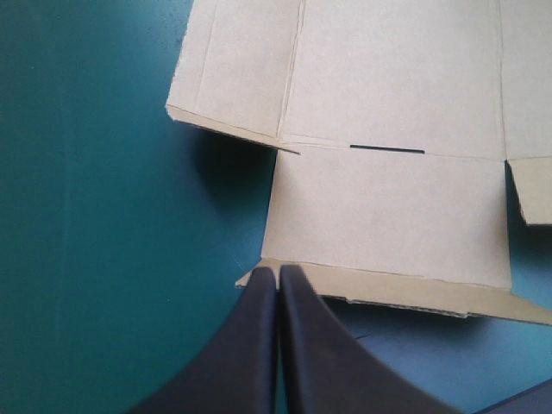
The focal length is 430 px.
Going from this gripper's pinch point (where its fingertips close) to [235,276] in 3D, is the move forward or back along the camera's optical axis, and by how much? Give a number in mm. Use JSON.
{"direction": "forward", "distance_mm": 197}

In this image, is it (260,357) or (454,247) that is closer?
(260,357)

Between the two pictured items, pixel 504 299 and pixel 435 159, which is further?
pixel 435 159

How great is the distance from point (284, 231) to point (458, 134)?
0.16 metres

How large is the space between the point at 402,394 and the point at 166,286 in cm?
28.1

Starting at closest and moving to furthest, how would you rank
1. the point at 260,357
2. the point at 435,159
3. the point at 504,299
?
the point at 260,357
the point at 504,299
the point at 435,159

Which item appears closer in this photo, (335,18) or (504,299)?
(504,299)

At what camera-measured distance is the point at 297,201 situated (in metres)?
0.33

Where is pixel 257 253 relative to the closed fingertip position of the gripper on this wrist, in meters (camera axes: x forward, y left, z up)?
(0.202, 0.013, -0.020)

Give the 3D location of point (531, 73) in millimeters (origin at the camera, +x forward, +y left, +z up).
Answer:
(345, -207, 90)

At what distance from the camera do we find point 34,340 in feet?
1.04

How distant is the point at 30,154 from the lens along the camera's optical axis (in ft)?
1.23

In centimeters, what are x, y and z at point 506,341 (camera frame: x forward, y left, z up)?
(28.3, -15.3, -10.3)

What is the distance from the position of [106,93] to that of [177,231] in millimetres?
151

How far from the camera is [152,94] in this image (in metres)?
0.38

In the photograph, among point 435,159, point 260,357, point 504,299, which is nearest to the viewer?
point 260,357

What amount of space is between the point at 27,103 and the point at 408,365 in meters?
0.39

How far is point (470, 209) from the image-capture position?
314mm

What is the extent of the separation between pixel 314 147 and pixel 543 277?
7.25 inches

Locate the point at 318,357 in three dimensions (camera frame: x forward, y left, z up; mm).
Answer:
(74, -8, -29)

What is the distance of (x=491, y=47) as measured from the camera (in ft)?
1.17

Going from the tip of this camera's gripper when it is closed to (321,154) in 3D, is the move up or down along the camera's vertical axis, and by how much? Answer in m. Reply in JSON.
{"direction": "up", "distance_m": 0.056}

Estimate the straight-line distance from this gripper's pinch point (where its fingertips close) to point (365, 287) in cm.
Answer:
16.7

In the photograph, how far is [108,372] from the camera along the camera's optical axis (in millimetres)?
304

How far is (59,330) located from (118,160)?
138 millimetres

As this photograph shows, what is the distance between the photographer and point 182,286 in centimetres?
31.9

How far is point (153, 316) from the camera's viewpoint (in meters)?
0.31
